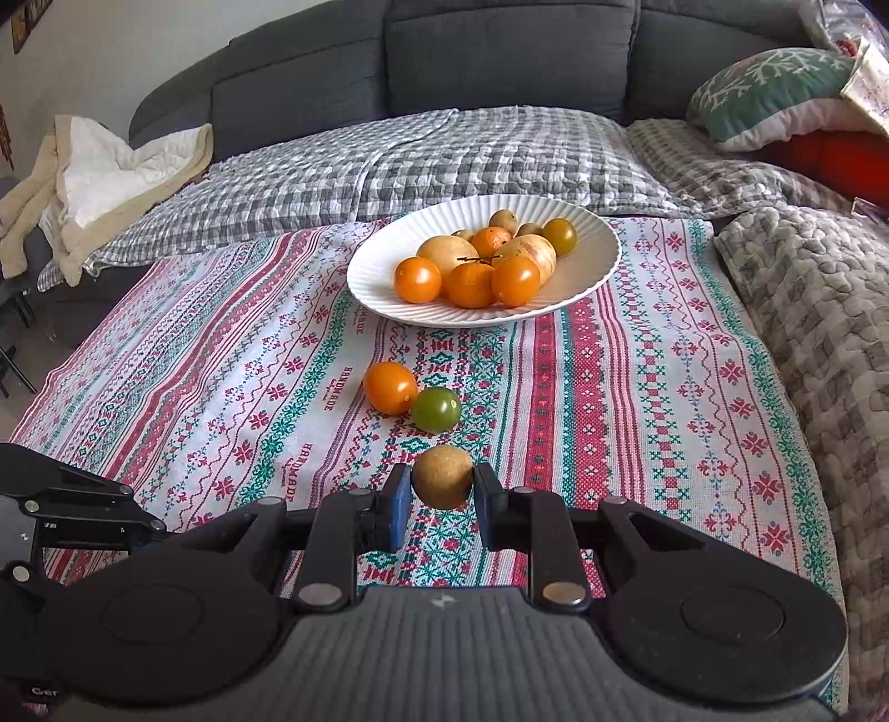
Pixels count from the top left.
Query: With the gripper at the image centre, which of its sides is more likely to bump the white ribbed plate seen at (588, 266), left or right?
Result: right
Query: To make the round brown fruit seen at (443, 470) as far from the camera as the green tomato seen at (436, 410), which way would the round brown fruit seen at (443, 470) need to move, toward the camera or away from the camera?
Result: away from the camera
